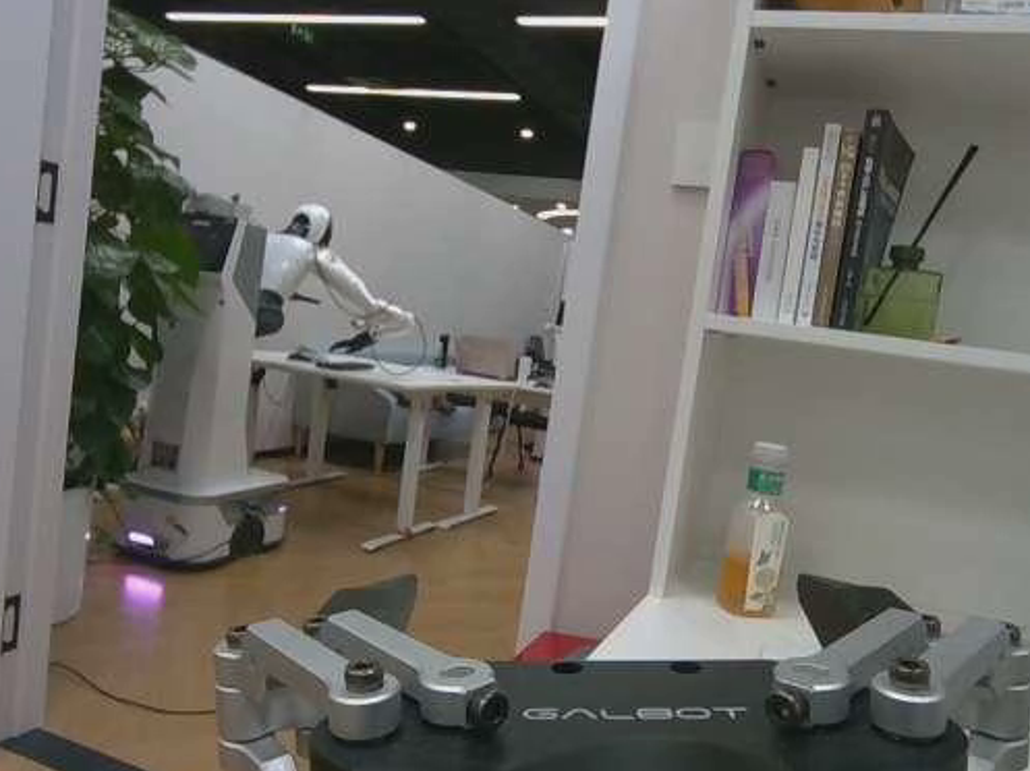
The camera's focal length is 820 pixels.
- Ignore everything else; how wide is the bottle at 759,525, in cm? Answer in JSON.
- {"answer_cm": 6.5}
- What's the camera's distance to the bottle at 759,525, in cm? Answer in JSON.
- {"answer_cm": 93.0}
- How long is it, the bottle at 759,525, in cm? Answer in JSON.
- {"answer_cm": 19.8}
